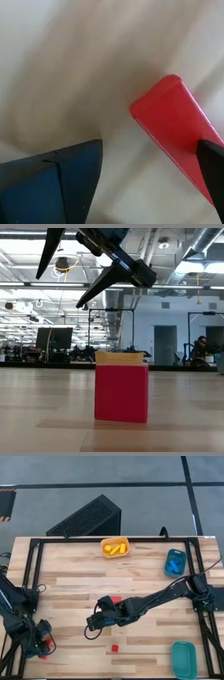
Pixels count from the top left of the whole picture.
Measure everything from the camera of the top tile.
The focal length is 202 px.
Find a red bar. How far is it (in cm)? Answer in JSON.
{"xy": [177, 127], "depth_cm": 10.1}
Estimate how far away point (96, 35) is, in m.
0.090
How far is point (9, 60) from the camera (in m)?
0.086
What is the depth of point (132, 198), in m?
0.131
